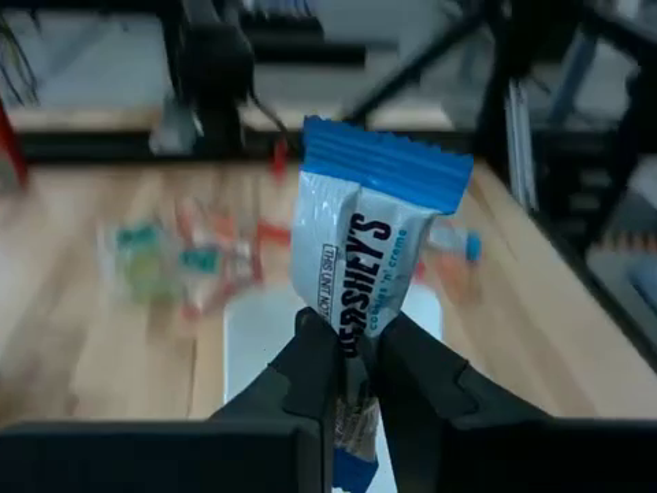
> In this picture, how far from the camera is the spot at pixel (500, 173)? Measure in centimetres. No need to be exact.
Close to 60 cm.
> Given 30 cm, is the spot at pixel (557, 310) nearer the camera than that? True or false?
False.
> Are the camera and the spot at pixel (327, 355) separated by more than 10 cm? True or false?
False.
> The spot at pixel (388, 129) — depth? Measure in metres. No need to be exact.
0.67 m, roughly.
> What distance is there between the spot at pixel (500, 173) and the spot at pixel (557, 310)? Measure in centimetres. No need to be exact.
It's about 25 cm.
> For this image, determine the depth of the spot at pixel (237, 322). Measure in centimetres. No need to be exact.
The spot at pixel (237, 322) sits about 27 cm away.
